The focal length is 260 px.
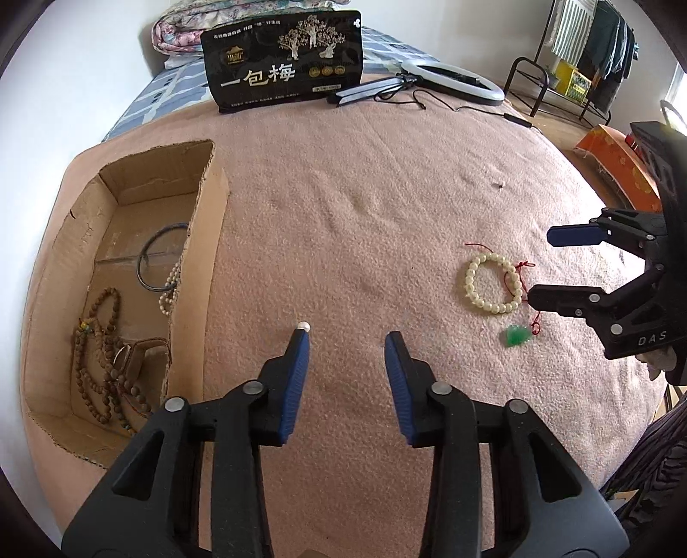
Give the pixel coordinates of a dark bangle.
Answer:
[157, 262]

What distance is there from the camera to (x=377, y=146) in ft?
0.955

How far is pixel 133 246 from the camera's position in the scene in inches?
7.83

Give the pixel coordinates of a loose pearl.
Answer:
(304, 326)

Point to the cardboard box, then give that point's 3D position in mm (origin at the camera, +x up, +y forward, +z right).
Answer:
(202, 275), at (-3, 170, -101)

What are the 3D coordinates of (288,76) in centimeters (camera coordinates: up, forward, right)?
(28.6, 30.8, -8.3)

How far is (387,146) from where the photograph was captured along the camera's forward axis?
0.293m

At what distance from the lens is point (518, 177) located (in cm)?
28.9

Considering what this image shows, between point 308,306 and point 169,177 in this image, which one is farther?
point 169,177

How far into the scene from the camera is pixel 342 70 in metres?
0.320

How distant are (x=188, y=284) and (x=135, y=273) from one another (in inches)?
4.18

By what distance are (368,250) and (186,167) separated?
0.191m

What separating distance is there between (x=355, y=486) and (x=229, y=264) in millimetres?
190

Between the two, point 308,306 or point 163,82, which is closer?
point 308,306

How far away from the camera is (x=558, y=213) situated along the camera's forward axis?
0.859ft

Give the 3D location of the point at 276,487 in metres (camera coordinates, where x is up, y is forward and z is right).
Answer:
(-0.140, 0.124, -0.044)

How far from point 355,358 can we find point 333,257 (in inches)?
3.18

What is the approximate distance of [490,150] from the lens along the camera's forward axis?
317 millimetres

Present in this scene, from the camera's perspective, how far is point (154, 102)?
441 millimetres

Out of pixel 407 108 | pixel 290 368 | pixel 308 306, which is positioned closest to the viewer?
pixel 290 368
